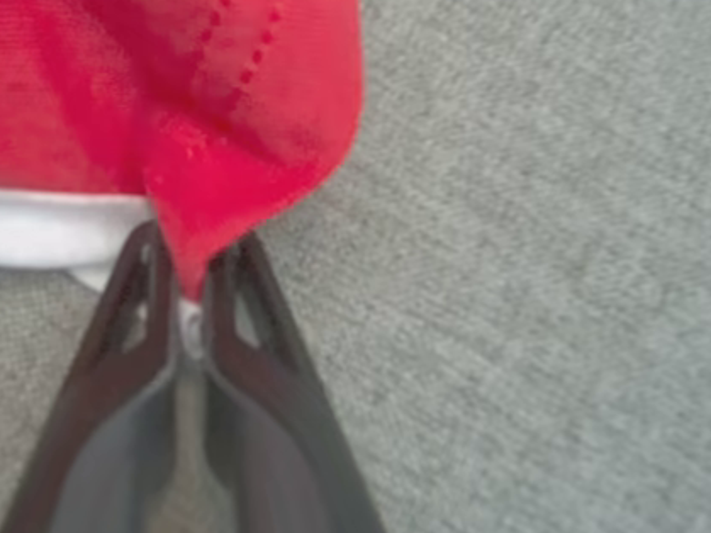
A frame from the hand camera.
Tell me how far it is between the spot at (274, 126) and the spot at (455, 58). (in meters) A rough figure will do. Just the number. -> 0.04
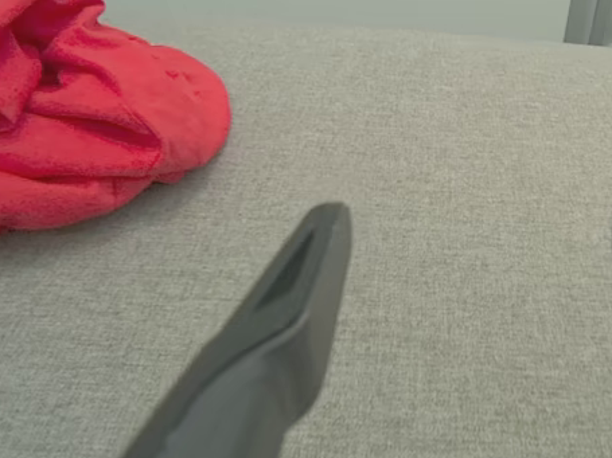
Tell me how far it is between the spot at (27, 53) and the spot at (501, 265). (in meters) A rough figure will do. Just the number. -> 0.20
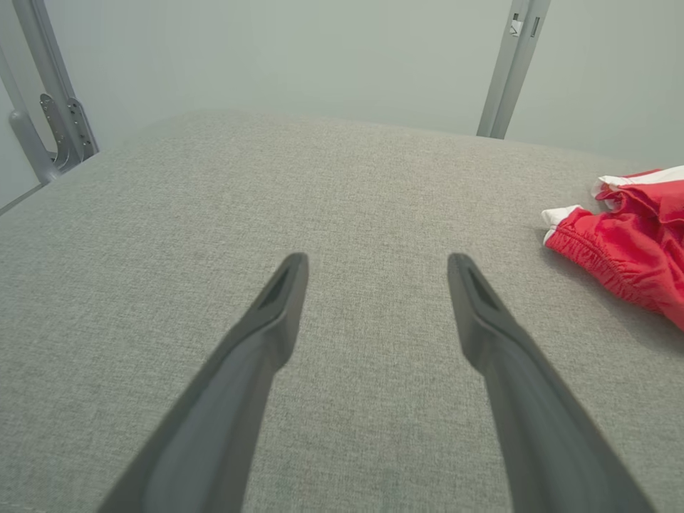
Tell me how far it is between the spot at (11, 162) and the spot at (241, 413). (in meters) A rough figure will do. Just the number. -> 1.03
